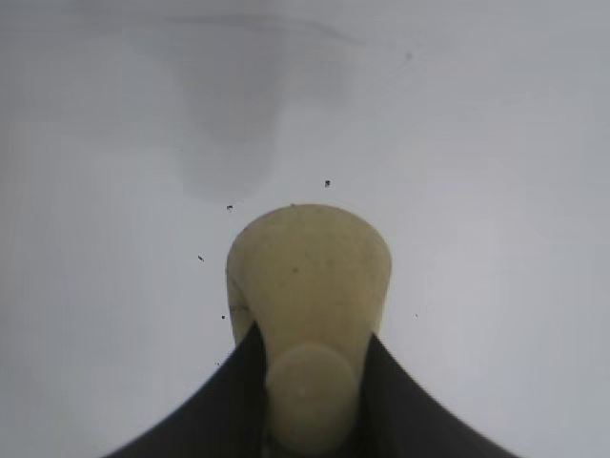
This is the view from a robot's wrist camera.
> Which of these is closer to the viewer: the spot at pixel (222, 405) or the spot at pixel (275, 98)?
The spot at pixel (222, 405)
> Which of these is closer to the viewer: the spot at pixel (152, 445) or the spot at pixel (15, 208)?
The spot at pixel (152, 445)
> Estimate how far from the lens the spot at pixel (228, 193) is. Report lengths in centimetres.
About 22.5 centimetres
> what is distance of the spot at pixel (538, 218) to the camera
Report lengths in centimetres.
About 22.9 centimetres
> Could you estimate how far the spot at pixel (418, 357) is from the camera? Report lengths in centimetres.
About 24.8 centimetres
